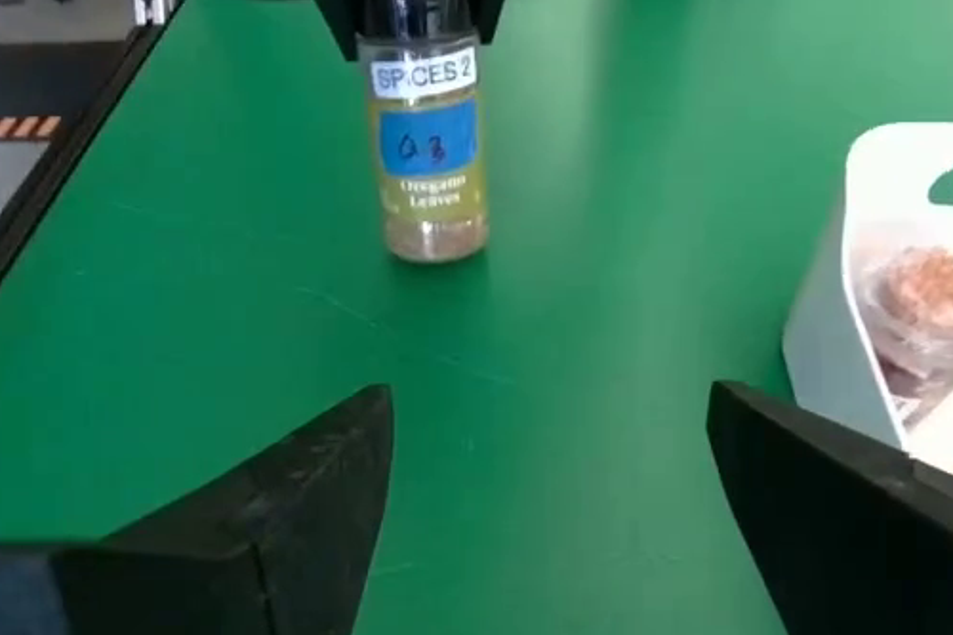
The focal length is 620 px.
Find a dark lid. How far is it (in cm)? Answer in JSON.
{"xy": [416, 4], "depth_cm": 19.5}
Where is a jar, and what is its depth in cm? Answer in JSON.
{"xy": [929, 304], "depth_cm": 17.3}
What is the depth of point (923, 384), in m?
0.187
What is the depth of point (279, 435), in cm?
22.0
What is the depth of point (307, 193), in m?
0.301
